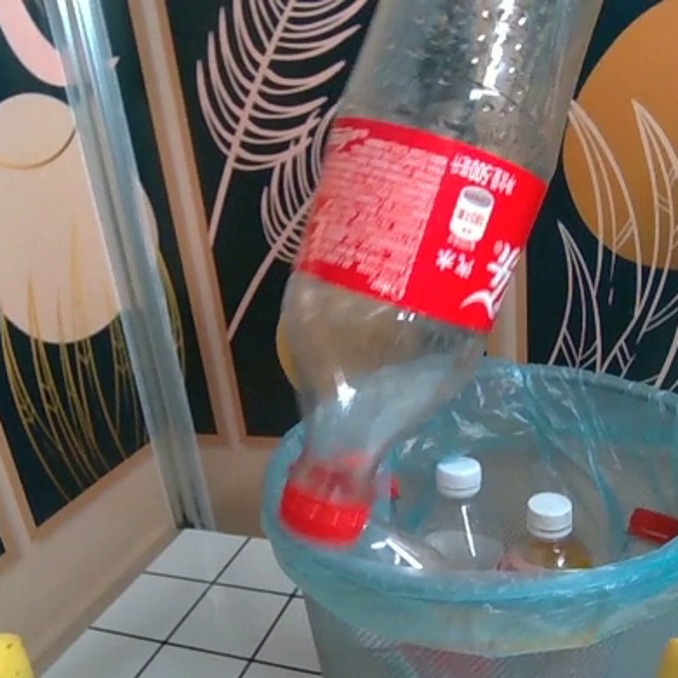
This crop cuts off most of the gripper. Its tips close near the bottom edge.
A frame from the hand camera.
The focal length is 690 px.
1. Distance the end effector must still advance to draw level with the red-labelled bottle? Answer in a sentence.
Ignoring sideways offset, the red-labelled bottle is ahead of the fingertips along the approach axis by 149 millimetres.
2. I need the approach-axis distance from the fingertips to the white cap @ [458, 473]. Answer in a sentence.
The white cap @ [458, 473] lies ahead of the gripper tips, along the gripper axis, by 347 millimetres.
3. In the gripper's own frame, what is the left/right and up/down move toward the red-labelled bottle? Answer in a sentence.
To point right at the red-labelled bottle, I need to shift 31 millimetres right and 57 millimetres up.
4. The white cap @ [458, 473] sideways from the fingers: how far? Answer in a sentence.
Lining my fingers up with the white cap @ [458, 473] takes a sideways move of 84 millimetres right.
